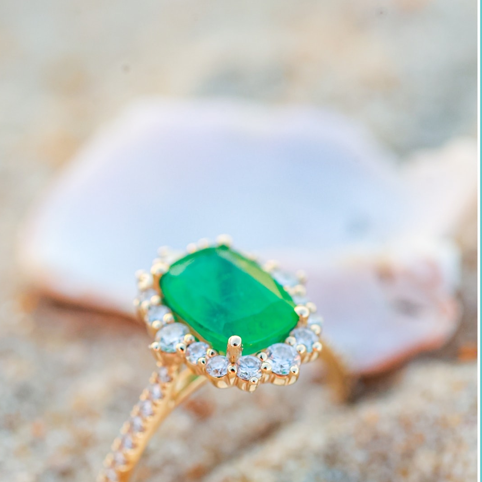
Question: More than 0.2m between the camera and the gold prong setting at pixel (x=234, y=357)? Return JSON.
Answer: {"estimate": false}

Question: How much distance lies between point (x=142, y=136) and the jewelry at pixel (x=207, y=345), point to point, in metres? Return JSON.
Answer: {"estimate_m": 0.041}

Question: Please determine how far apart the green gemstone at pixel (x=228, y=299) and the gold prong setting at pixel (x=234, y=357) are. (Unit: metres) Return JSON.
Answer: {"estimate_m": 0.005}

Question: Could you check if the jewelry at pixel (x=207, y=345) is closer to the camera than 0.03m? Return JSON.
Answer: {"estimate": false}

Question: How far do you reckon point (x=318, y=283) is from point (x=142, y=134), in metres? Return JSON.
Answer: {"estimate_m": 0.026}

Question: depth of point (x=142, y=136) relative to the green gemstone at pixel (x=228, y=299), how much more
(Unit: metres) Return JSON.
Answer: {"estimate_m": 0.032}

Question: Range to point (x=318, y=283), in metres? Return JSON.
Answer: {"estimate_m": 0.088}

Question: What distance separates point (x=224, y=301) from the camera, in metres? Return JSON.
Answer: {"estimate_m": 0.066}

